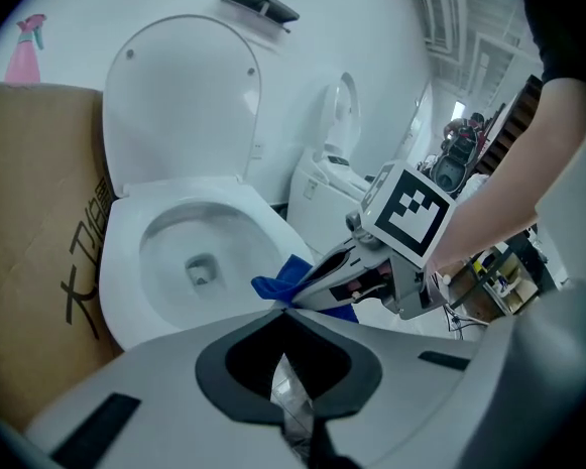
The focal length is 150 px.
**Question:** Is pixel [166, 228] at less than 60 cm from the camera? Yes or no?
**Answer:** yes

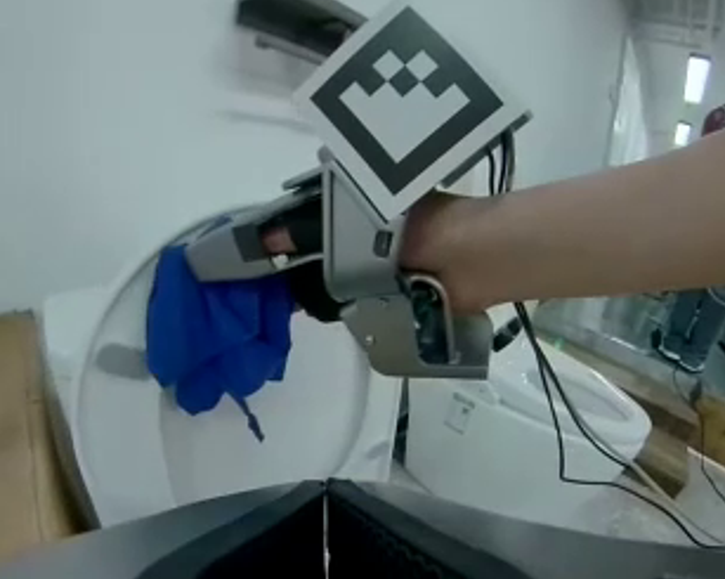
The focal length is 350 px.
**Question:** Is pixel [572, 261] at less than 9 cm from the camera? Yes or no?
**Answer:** no

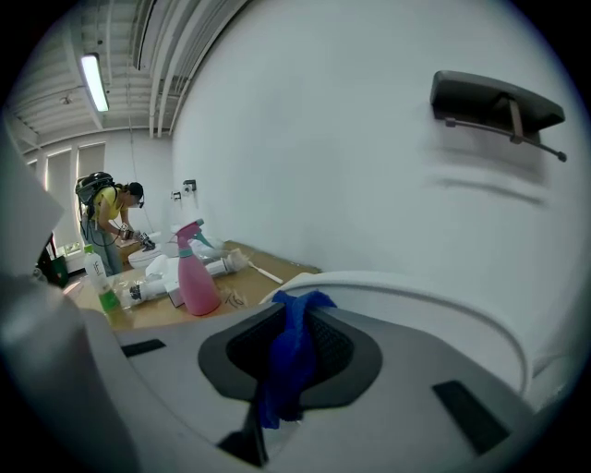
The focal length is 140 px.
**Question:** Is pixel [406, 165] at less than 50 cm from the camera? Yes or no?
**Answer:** yes

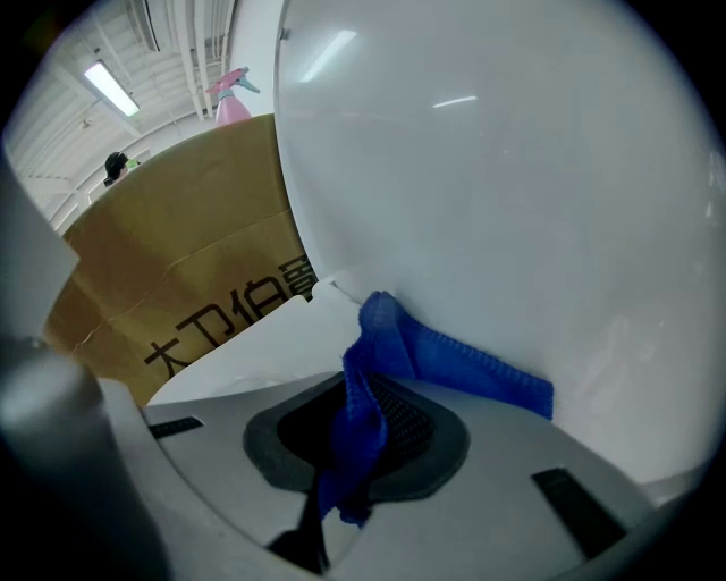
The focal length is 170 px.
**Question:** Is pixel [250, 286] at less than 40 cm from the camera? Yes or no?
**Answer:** yes

